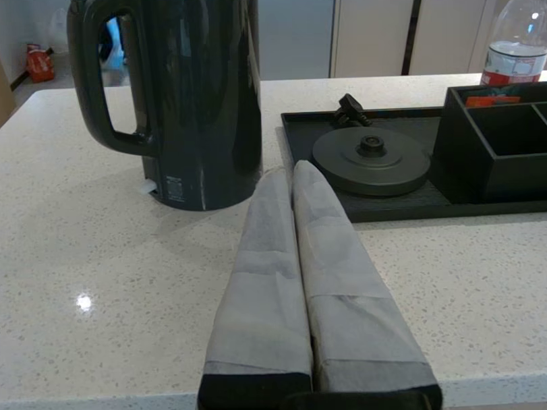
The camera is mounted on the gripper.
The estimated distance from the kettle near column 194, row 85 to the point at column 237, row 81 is 4cm.
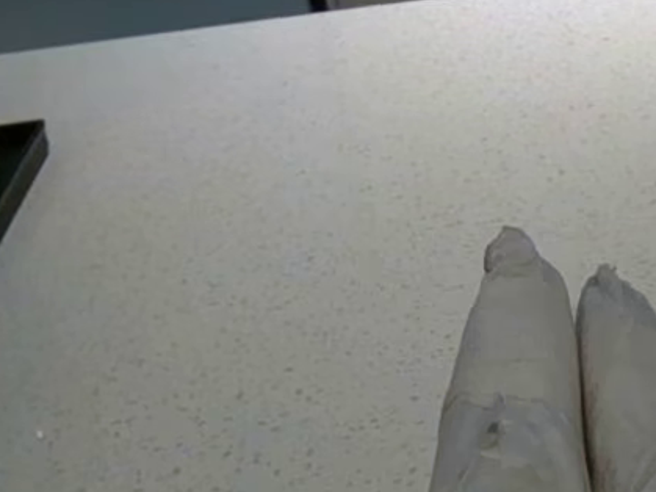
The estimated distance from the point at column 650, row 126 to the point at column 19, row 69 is 49cm.
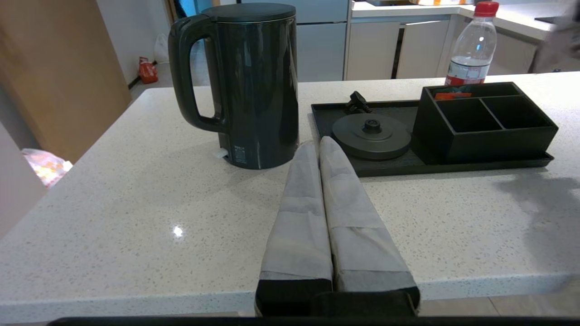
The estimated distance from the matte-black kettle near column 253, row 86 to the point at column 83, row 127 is 216cm.
